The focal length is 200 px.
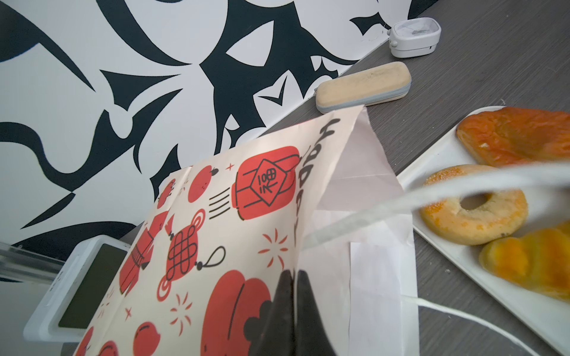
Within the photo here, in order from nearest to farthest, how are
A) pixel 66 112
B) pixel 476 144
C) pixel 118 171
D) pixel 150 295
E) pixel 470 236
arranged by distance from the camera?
pixel 150 295 < pixel 470 236 < pixel 476 144 < pixel 66 112 < pixel 118 171

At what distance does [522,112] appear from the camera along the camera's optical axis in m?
0.237

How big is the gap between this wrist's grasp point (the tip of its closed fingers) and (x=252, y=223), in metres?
0.052

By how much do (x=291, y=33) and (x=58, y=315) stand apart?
1.936 feet

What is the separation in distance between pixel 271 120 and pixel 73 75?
0.352 meters

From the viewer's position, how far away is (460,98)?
33.3 cm

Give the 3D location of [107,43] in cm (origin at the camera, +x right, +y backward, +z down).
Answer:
(-28.7, -30.7, -18.4)

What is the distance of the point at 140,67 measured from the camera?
0.341 meters

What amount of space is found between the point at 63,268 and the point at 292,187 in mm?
431

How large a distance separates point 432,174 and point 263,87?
370 mm

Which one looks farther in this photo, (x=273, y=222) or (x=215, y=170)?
(x=215, y=170)

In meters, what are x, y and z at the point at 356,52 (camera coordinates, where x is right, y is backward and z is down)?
(0.177, -0.541, -0.298)

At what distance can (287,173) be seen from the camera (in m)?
0.138

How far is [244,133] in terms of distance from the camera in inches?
19.45

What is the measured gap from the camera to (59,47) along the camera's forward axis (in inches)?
11.21

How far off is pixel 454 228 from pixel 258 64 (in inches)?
16.94

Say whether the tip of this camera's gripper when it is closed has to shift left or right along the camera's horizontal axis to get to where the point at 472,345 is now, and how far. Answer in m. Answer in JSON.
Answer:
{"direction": "right", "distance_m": 0.160}

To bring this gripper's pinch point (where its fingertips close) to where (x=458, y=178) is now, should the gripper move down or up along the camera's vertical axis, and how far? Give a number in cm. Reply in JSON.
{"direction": "up", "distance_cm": 4.2}

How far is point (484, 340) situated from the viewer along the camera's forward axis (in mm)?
174

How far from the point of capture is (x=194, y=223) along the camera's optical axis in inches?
7.16

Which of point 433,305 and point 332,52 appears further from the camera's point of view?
point 332,52

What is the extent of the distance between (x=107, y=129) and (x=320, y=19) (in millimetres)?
482

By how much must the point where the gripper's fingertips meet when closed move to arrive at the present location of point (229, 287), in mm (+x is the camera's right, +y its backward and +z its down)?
(-37, -27, 16)

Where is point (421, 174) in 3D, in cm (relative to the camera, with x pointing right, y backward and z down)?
(18.2, -27.9, 0.6)

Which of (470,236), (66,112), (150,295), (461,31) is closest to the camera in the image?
(150,295)

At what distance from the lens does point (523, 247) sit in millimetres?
177
